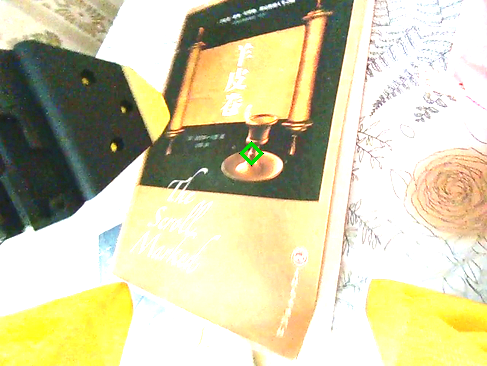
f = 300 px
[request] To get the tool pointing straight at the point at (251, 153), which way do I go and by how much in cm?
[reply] Aligning the claw with the point at (251, 153) in the gripper's own frame takes 0.3 cm right and 1.8 cm up.
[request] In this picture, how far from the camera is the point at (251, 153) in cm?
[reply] From where the picture was taken, the point at (251, 153) is about 16.1 cm away.
